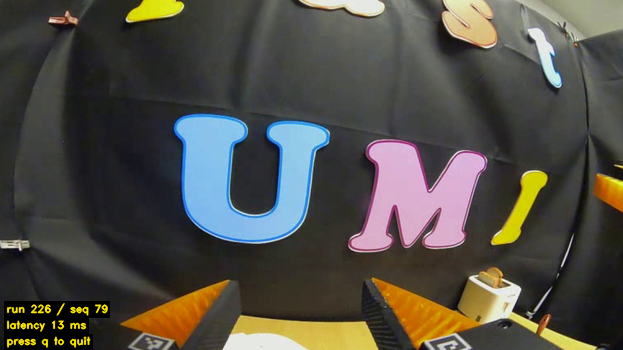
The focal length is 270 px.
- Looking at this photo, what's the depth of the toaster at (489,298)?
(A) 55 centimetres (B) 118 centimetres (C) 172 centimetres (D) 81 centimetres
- (A) 55 centimetres
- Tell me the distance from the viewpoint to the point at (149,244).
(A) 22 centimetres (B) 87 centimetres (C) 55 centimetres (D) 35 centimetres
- (C) 55 centimetres
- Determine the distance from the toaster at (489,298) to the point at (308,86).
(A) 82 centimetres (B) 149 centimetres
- (A) 82 centimetres
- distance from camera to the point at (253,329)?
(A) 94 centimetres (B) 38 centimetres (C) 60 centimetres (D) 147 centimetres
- (C) 60 centimetres
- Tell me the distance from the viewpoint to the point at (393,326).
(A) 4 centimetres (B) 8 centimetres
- (B) 8 centimetres
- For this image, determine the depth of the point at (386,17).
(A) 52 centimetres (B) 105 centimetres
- (A) 52 centimetres
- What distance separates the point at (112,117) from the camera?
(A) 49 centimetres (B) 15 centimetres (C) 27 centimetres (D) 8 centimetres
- (A) 49 centimetres
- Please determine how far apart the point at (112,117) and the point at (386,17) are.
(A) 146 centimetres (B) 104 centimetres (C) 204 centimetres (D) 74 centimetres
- (D) 74 centimetres
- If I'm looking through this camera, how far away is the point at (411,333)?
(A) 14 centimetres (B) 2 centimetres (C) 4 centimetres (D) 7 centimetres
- (D) 7 centimetres
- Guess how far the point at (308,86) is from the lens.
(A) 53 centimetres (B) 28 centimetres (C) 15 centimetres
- (A) 53 centimetres
